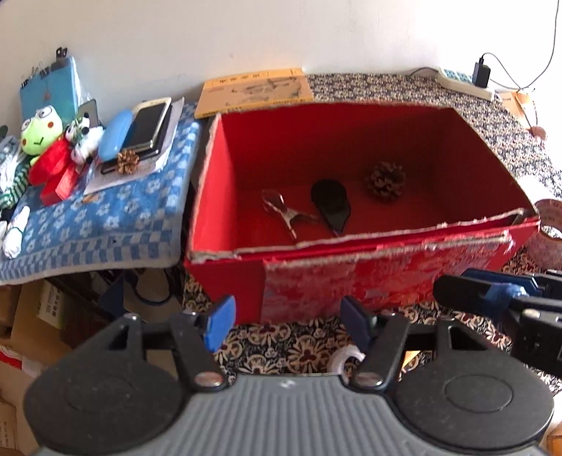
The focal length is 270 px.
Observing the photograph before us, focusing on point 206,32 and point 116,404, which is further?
point 206,32

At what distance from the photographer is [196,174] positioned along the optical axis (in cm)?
45.3

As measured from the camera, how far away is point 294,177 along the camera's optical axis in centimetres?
34.9

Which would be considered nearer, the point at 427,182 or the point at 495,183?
the point at 495,183

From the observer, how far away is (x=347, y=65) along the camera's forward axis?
0.592m

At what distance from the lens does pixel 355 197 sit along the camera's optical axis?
33.7cm

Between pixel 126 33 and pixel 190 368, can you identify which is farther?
pixel 126 33

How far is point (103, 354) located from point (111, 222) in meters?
0.393

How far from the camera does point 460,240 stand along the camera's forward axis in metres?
0.152

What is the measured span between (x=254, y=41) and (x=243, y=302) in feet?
1.980

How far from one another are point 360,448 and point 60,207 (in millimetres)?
625

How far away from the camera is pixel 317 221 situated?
0.316 metres

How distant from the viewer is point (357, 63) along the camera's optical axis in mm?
585

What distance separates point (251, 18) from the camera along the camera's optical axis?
486 millimetres

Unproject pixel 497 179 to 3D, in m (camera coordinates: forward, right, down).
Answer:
(0.205, 0.217, -0.051)

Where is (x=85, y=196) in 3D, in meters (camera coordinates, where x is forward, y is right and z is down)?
(0.437, -0.391, -0.066)

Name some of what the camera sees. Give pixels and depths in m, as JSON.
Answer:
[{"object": "pinecone", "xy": [385, 181], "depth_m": 0.311}, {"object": "red box", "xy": [391, 280], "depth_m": 0.192}, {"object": "patterned clip", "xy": [281, 211], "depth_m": 0.322}]

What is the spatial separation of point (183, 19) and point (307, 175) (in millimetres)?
512
